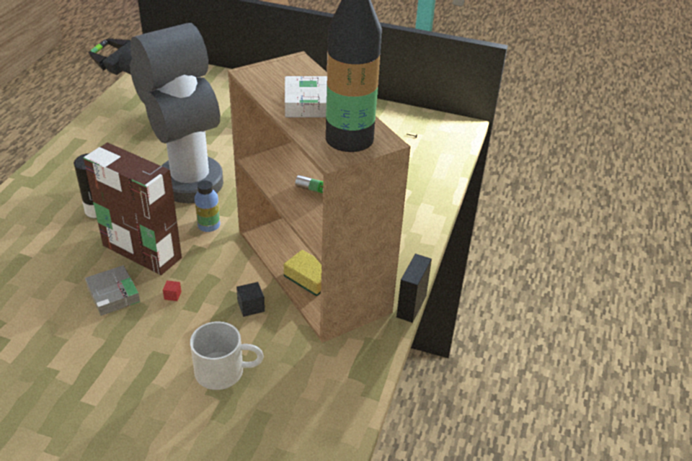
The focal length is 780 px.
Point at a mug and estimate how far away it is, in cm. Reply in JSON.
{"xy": [216, 346], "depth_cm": 136.0}
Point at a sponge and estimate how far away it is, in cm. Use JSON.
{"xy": [304, 271], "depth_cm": 147.4}
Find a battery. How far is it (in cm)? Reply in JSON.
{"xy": [309, 184], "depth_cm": 140.7}
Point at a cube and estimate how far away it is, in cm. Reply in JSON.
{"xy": [171, 290], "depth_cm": 144.8}
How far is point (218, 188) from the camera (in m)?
1.702
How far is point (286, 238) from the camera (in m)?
1.595
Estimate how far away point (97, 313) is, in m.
1.432
